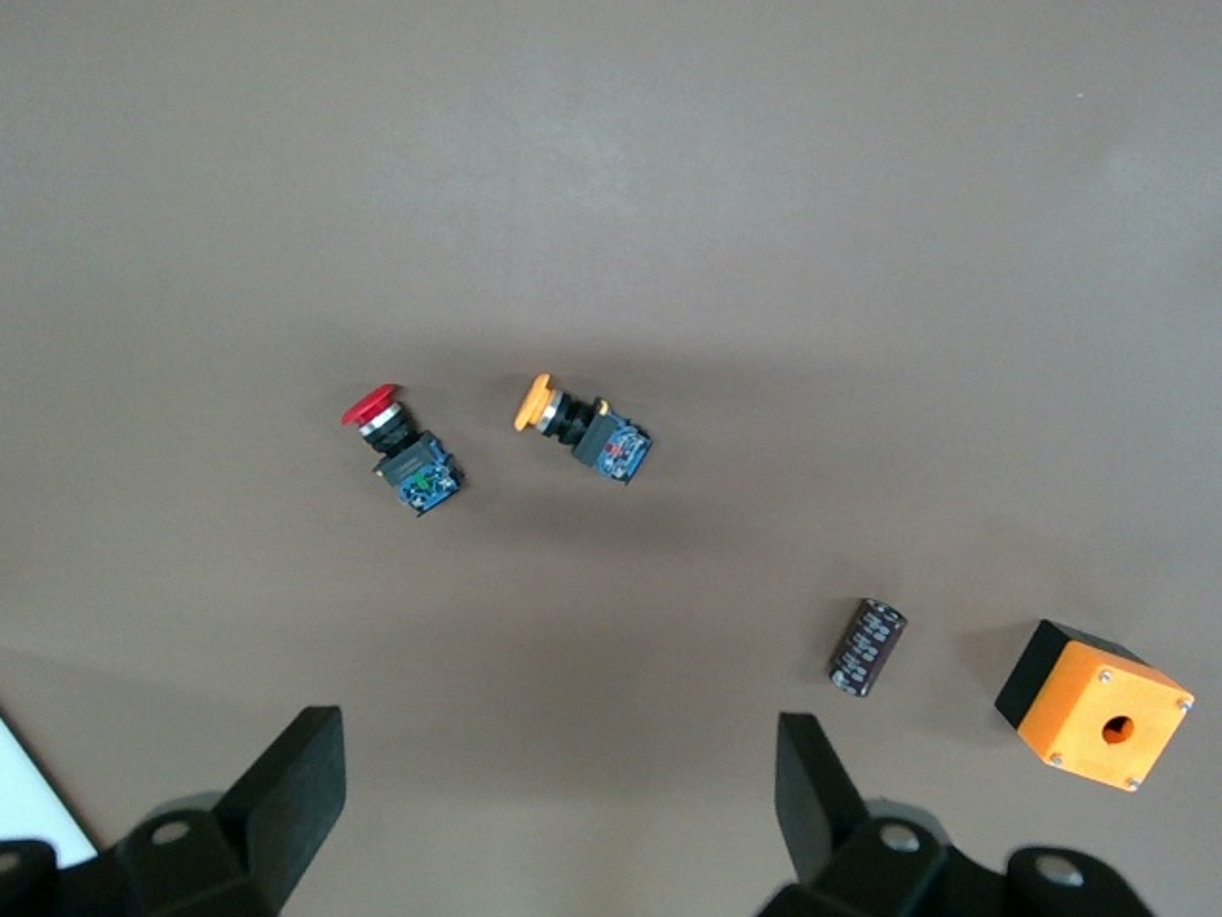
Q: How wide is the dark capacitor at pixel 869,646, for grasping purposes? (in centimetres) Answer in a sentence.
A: For the dark capacitor at pixel 869,646, the width is 3 centimetres.
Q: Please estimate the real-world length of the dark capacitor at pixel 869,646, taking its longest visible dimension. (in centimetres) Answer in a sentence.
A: The actual length of the dark capacitor at pixel 869,646 is close to 6 centimetres.
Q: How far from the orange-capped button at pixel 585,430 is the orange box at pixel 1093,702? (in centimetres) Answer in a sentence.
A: In the real scene, the orange box at pixel 1093,702 and the orange-capped button at pixel 585,430 are separated by 37 centimetres, point to point.
